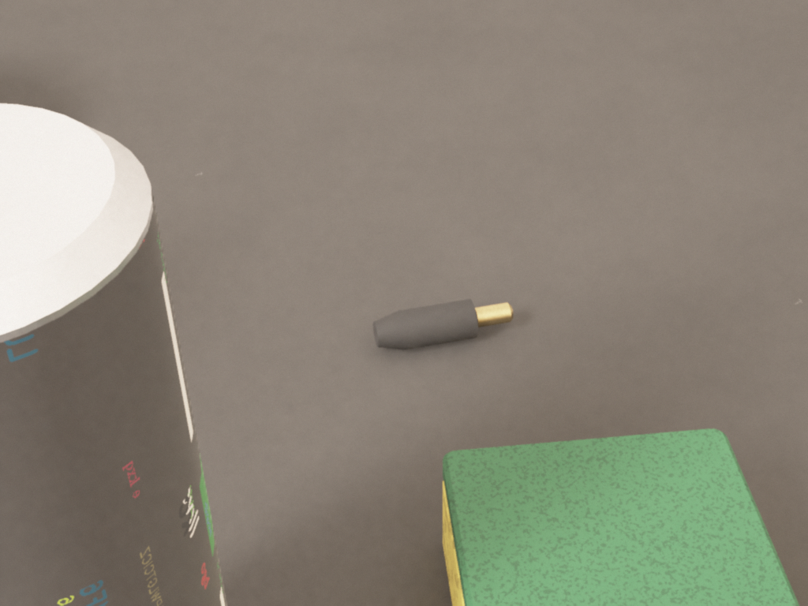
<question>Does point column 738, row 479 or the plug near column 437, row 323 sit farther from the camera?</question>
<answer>The plug near column 437, row 323.</answer>
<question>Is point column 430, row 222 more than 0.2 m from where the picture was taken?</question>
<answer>Yes.</answer>
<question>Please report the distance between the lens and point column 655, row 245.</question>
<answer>~0.364 m.</answer>
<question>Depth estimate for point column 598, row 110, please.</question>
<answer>~0.426 m.</answer>
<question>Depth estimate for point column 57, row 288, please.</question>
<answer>~0.140 m.</answer>
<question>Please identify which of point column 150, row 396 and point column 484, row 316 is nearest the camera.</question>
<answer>Point column 150, row 396.</answer>
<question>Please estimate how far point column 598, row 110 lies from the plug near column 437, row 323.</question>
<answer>~0.140 m.</answer>
